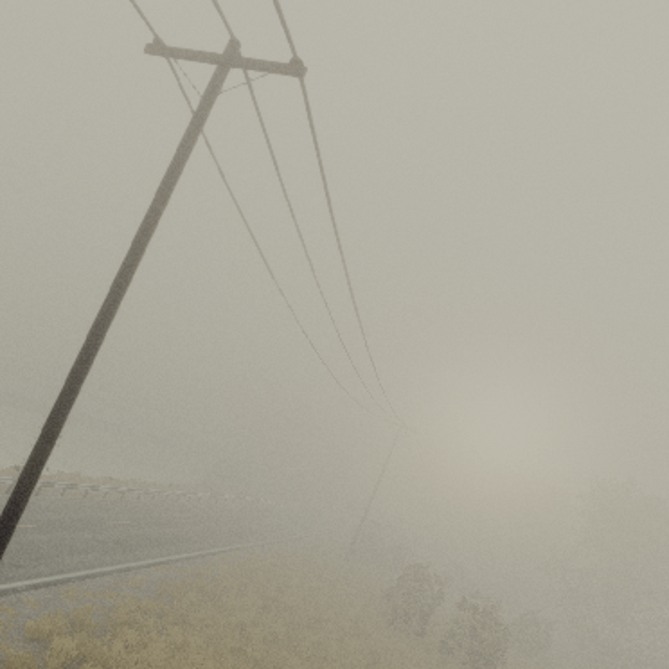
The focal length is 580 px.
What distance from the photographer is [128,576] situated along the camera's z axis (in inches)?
818

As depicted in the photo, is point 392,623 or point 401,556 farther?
point 401,556

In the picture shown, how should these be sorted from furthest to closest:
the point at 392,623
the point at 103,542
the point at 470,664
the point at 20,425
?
the point at 20,425 > the point at 392,623 > the point at 470,664 > the point at 103,542

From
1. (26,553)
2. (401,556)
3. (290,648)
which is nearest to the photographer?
(26,553)

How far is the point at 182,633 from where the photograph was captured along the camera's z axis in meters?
17.7

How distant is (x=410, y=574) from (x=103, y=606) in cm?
2115

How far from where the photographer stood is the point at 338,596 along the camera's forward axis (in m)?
32.7

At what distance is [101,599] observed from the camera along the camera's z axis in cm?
1752

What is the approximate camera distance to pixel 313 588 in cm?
3075

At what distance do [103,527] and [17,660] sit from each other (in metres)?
14.6

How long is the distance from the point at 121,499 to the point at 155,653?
68.8 feet

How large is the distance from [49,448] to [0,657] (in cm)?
768

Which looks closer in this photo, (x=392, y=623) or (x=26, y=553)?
(x=26, y=553)

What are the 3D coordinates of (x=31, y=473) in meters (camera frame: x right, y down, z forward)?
(-4.31, 2.01, 7.72)

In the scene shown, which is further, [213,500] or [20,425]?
[20,425]

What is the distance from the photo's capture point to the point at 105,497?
1264 inches

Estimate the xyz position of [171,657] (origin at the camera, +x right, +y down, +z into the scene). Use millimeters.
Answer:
(-4559, 9025, 15183)

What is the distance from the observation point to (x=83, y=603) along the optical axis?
54.6ft
